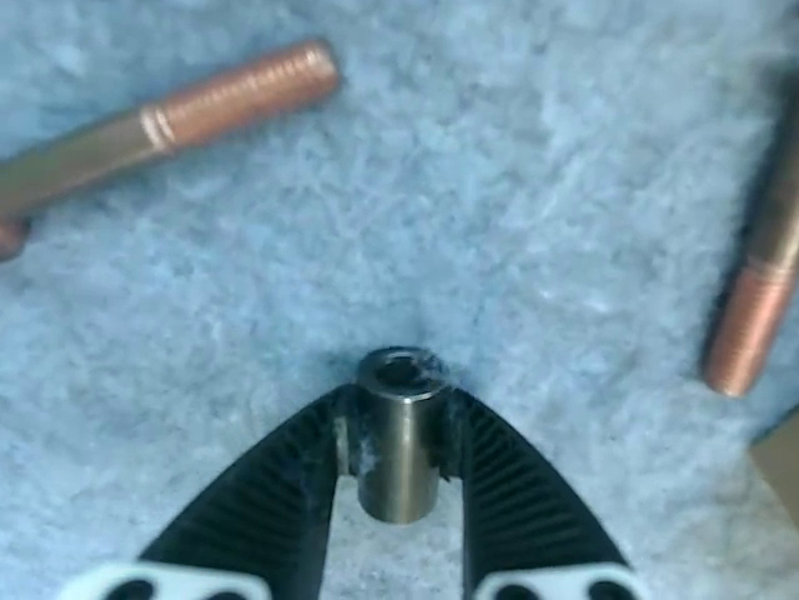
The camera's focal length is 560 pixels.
Compared with the left side of the image, does the right side show more or less of the copper bolt @ x=164, y=120?
Less.
Tapping the copper bolt @ x=164, y=120 on its right edge sends it which way, away from the centre or toward the centre of the image?
Away from the centre.
